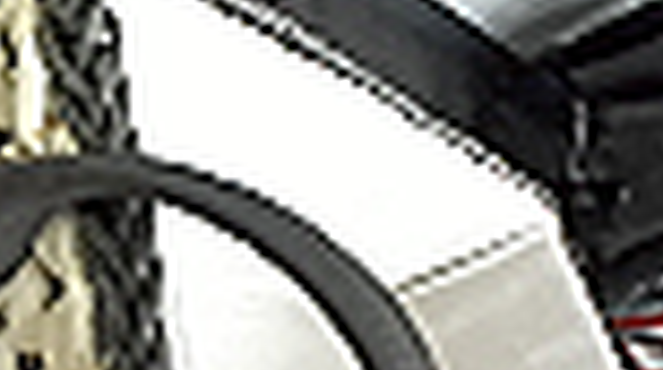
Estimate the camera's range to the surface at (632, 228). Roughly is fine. 152 centimetres
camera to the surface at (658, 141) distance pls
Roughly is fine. 155 centimetres
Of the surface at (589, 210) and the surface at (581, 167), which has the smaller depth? the surface at (589, 210)
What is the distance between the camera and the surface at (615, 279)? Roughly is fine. 152 centimetres
